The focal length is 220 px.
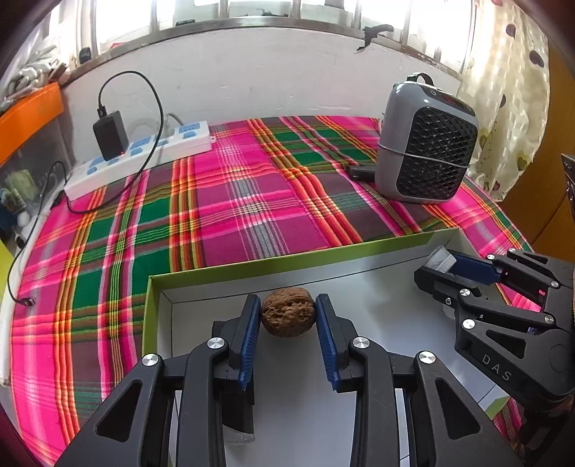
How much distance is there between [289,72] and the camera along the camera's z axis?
0.347 metres

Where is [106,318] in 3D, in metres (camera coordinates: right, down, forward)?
(-0.140, 0.057, 0.122)

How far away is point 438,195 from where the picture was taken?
20.1cm

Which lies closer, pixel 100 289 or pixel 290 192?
pixel 100 289

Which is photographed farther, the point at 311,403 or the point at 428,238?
the point at 428,238

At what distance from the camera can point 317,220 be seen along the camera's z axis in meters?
0.196

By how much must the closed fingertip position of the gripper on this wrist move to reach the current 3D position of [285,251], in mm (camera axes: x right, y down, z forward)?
(-1, -29, 41)

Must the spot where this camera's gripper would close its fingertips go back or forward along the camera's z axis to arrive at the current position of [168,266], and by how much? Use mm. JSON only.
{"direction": "forward", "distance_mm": 25}

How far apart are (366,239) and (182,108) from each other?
0.417m

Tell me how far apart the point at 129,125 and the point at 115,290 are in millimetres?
388

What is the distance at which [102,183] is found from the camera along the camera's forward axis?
0.748 ft

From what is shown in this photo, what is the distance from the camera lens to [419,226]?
0.201 metres

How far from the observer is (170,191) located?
0.716ft

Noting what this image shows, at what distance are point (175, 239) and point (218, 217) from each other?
44 mm

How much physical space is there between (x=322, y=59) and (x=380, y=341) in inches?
19.27

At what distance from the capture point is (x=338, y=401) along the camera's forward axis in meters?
0.103

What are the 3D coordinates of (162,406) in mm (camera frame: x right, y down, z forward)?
(-42, 54, 50)

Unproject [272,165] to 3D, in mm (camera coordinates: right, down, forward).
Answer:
(-17, -95, 255)

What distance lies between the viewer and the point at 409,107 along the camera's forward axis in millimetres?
143

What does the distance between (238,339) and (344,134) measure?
36.9cm

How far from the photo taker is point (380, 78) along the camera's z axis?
1.244 ft

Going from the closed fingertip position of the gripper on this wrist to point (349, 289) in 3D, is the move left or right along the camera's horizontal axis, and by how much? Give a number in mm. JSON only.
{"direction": "right", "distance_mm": 44}

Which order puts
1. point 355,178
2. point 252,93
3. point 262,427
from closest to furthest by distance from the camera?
point 262,427
point 355,178
point 252,93

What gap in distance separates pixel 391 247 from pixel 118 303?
0.210 meters

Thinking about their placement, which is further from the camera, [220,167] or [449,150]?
[220,167]

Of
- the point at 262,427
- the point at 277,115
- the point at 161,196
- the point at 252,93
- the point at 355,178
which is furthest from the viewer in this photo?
the point at 277,115

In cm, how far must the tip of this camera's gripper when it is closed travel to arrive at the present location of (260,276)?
2.2
